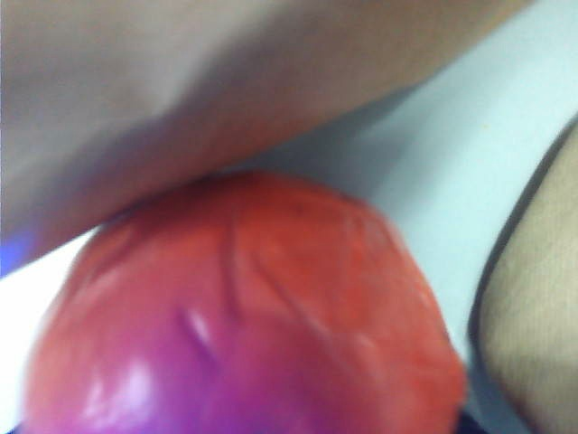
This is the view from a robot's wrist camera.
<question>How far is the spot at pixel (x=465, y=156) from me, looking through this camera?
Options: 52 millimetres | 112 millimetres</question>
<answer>112 millimetres</answer>
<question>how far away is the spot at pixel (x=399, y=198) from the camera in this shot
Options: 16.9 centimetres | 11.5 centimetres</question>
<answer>11.5 centimetres</answer>
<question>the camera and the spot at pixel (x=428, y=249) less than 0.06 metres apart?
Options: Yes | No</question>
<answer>No</answer>
